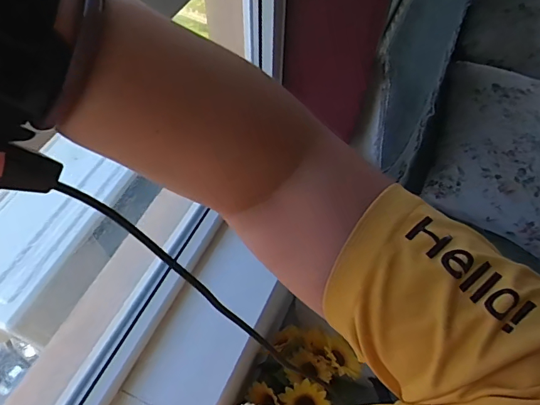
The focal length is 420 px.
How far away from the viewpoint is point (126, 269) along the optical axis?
74.0cm

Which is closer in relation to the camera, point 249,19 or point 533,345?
point 533,345

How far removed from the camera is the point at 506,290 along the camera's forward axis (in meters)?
0.203

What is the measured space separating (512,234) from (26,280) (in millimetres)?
1172

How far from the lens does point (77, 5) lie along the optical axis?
0.522 feet

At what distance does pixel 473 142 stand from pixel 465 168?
9.4cm

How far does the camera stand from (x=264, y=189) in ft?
0.722

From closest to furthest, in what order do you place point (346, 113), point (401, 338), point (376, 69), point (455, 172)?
1. point (401, 338)
2. point (376, 69)
3. point (346, 113)
4. point (455, 172)

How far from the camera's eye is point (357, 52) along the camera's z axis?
74.2 centimetres

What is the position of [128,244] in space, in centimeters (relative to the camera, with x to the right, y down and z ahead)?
(-26.3, 7.7, 78.8)

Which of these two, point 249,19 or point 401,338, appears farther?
point 249,19

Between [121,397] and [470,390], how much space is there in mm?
565

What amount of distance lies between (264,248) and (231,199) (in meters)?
0.036

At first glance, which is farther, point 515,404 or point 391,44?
point 391,44

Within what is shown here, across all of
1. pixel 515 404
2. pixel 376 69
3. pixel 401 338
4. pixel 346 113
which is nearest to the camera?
pixel 515 404

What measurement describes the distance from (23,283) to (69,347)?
0.178 metres

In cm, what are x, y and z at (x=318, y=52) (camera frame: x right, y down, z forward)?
(9.0, -27.8, 78.2)

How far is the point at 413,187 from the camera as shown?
133.3 centimetres

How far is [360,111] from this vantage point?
83.5 centimetres

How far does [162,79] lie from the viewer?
0.595 feet

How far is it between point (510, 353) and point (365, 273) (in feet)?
0.240

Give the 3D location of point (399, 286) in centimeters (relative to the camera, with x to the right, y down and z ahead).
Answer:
(6.5, 4.2, 21.0)

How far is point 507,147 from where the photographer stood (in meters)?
1.183
